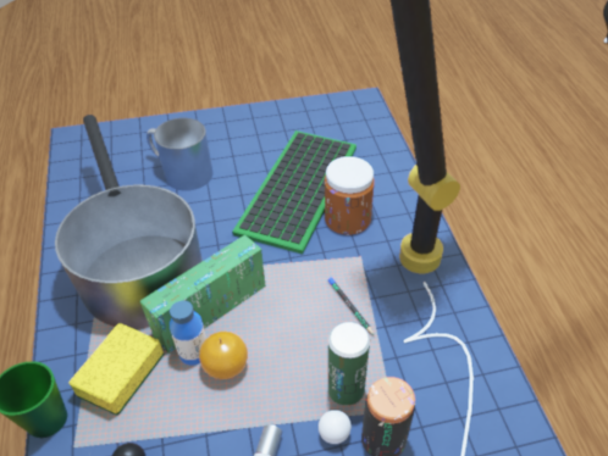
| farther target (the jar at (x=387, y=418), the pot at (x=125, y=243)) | The pot. |
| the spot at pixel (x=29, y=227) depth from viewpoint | 213cm. |
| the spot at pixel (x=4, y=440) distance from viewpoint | 159cm. |
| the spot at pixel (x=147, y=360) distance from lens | 85cm. |
